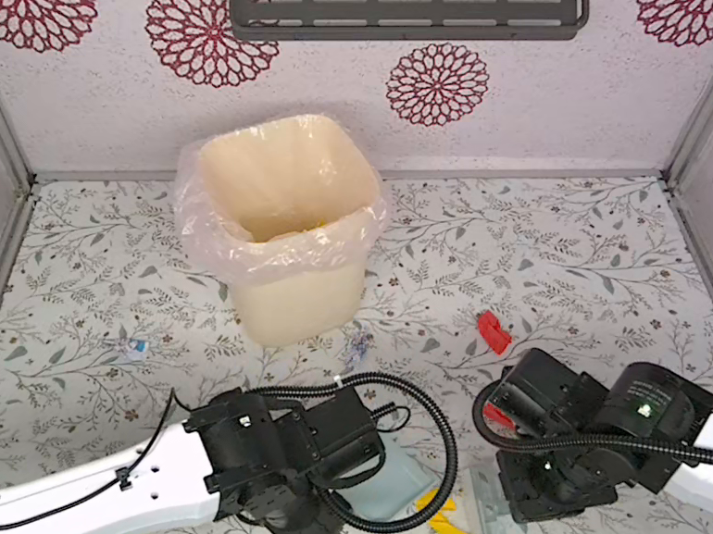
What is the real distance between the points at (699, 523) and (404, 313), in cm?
46.7
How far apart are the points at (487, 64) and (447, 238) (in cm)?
29.1
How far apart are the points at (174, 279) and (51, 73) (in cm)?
38.5
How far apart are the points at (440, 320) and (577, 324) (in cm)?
20.8
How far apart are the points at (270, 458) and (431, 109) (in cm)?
82.3
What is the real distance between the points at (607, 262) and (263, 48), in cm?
65.4
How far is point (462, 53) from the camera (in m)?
1.103
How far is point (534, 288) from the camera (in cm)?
108.6
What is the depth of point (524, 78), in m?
1.139
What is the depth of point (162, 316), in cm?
105.3
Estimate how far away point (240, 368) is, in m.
0.999
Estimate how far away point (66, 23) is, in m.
1.036
